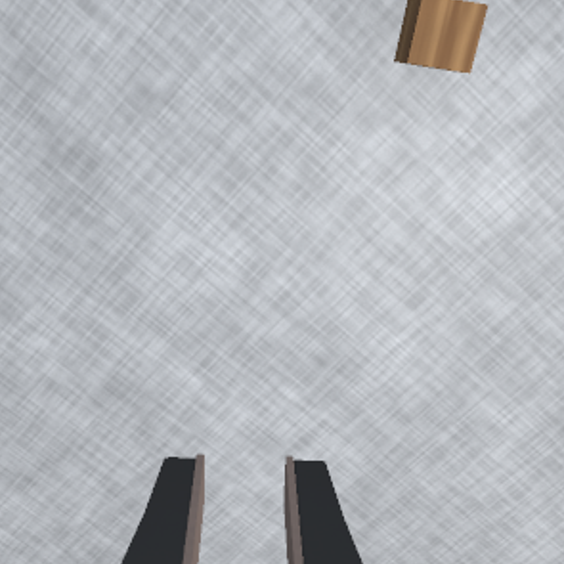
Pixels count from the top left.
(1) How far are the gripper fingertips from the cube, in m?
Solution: about 0.289 m
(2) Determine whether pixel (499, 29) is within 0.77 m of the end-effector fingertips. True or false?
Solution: true
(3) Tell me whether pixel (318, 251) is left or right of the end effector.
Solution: right
